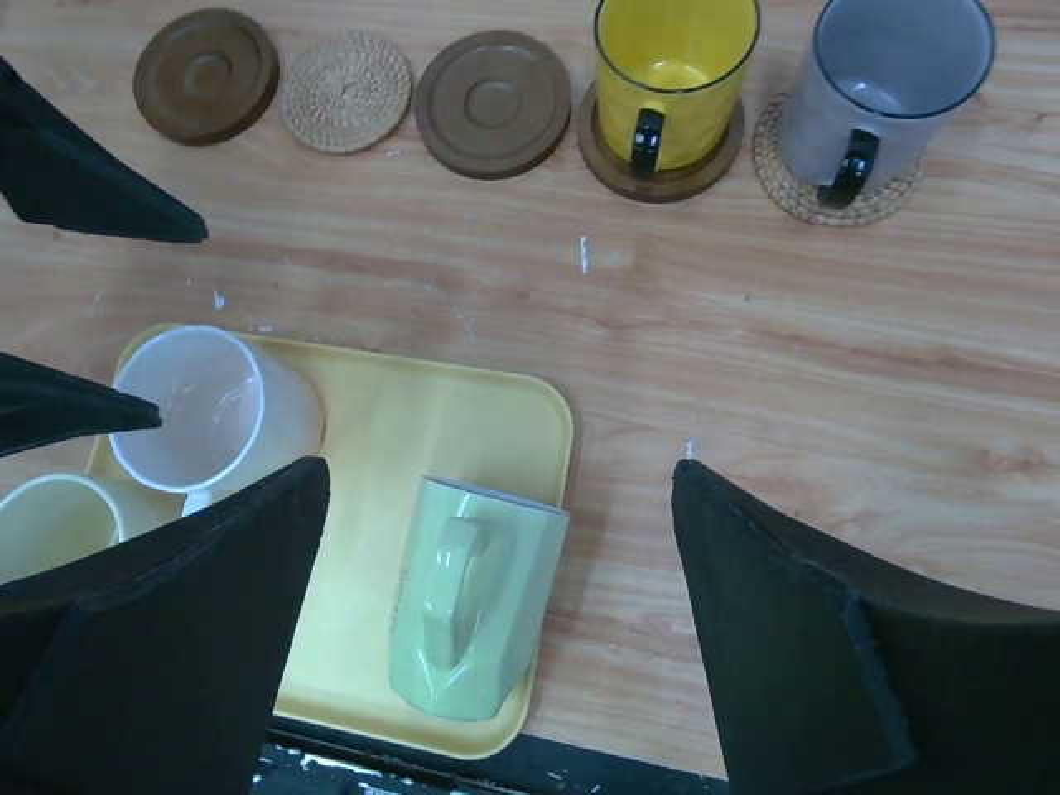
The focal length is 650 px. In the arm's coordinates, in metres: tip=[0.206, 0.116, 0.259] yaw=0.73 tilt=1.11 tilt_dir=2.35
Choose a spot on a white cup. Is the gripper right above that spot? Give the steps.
White cup: pixel (60, 520)
Spot straight below the gripper: (548, 516)
Offset right in the image ≈ -0.268 m
Offset up in the image ≈ -0.001 m
Image right, in the arm's axes = (cos(yaw), sin(yaw)) = (cos(0.73), sin(0.73)) = (0.745, 0.667)
Image up, in the arm's axes = (-sin(yaw), cos(yaw)) = (-0.667, 0.745)
Move = offset right · image right + offset up · image up = -0.268 · (0.745, 0.667) + (-0.001) · (-0.667, 0.745) = (-0.199, -0.180) m
New position = tip + move = (0.206, 0.116) + (-0.199, -0.180) = (0.007, -0.064) m
Distance to move = √((-0.199)² + (-0.180)²) = 0.268 m
Lined up (within 0.02 m)? 0.268 ≥ 0.02, so no
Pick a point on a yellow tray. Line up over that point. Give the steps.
Yellow tray: pixel (406, 418)
Spot straight below the gripper: (548, 516)
Offset right in the image ≈ -0.094 m
Offset up in the image ≈ 0.066 m
Image right, in the arm's axes = (cos(yaw), sin(yaw)) = (cos(0.73), sin(0.73)) = (0.745, 0.667)
Image up, in the arm's axes = (-sin(yaw), cos(yaw)) = (-0.667, 0.745)
Move = offset right · image right + offset up · image up = -0.094 · (0.745, 0.667) + 0.066 · (-0.667, 0.745) = (-0.114, -0.014) m
New position = tip + move = (0.206, 0.116) + (-0.114, -0.014) = (0.092, 0.102) m
Distance to move = √((-0.114)² + (-0.014)²) = 0.115 m
Lined up before moving (within 0.02 m)? 0.115 ≥ 0.02, so no
